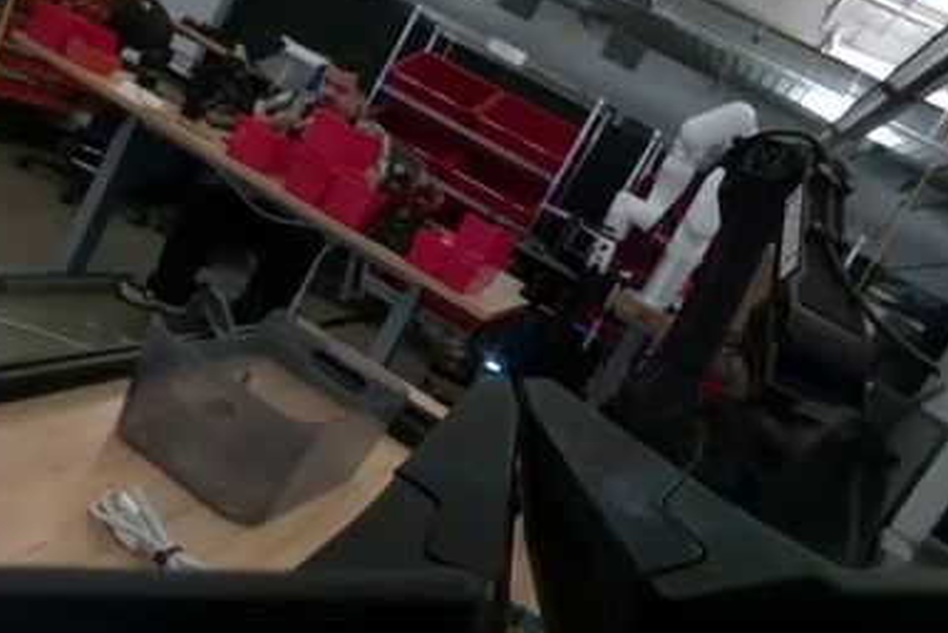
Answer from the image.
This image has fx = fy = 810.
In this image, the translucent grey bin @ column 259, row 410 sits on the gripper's left.
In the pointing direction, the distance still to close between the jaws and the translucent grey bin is 0.35 m.
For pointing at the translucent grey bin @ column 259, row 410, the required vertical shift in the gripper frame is down.
